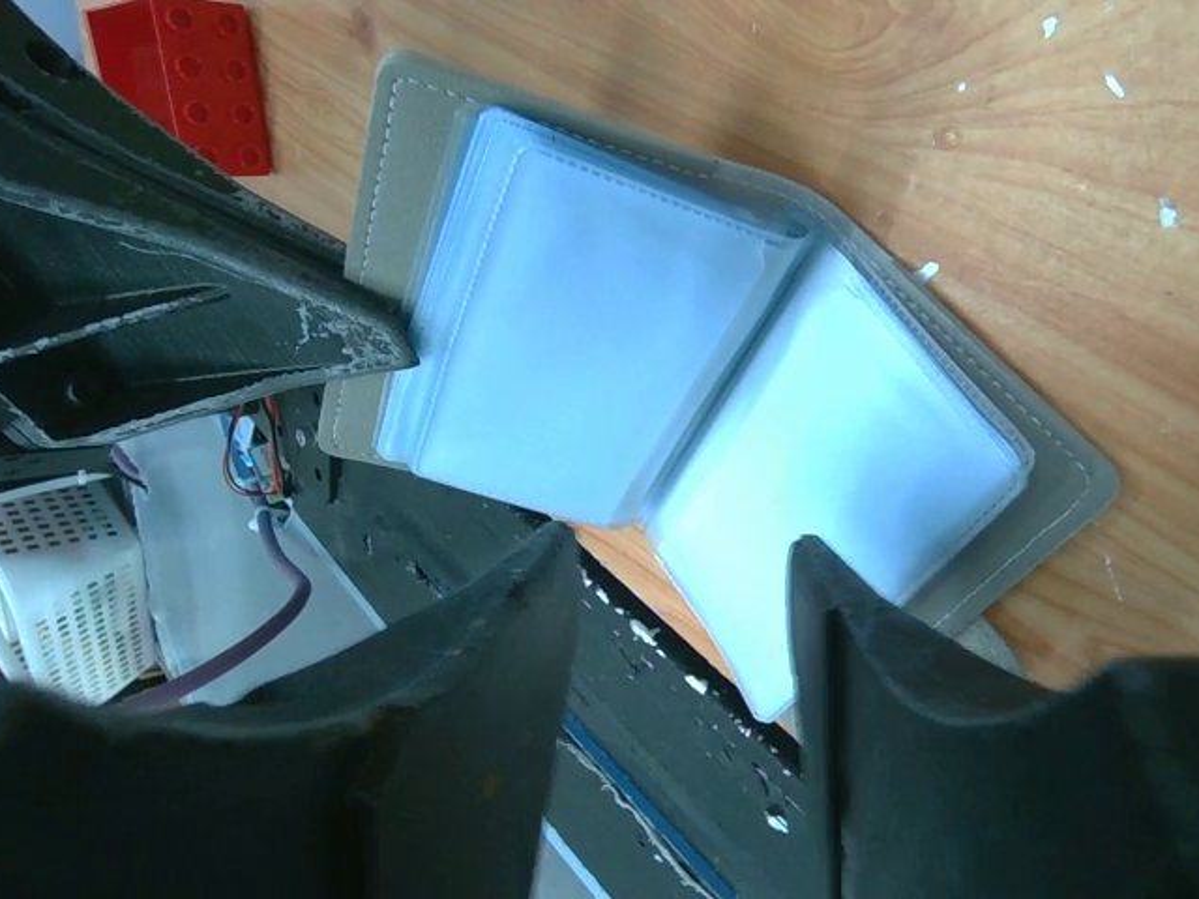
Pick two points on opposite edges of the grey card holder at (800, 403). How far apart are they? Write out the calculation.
Physical span: about 13.6 cm
Edge pixels: (360, 192), (1007, 589)
Span in pixels = sqrt((1007 - 360)^2 + (589 - 192)^2) = 759 px
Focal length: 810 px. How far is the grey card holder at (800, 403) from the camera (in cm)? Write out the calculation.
Depth = focal length * physical span / span in pixels = 810 * 13.6 / 759 = 14.5 cm
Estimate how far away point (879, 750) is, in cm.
7.3
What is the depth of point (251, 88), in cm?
32.0
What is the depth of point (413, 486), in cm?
31.7
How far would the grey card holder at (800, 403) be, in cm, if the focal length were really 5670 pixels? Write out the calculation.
Depth = focal length * physical span / span in pixels = 5670 * 13.6 / 759 = 101.6 cm
